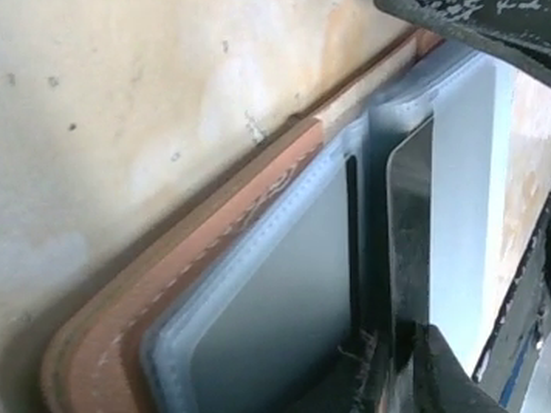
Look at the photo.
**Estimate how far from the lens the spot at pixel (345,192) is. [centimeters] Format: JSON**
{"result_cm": 11.3}

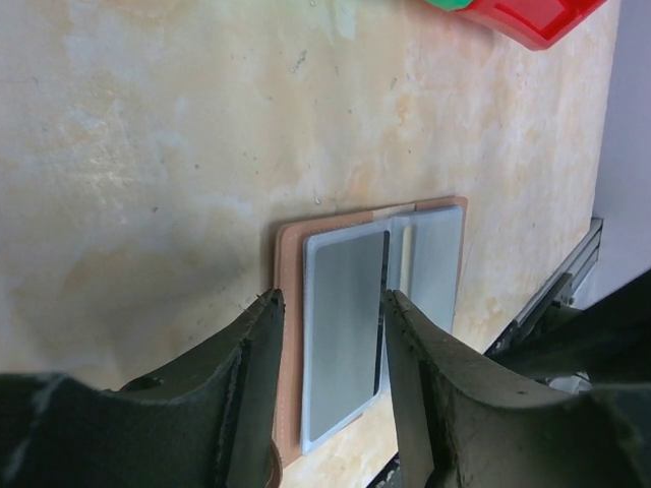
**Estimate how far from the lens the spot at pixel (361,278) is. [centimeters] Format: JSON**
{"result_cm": 19.4}

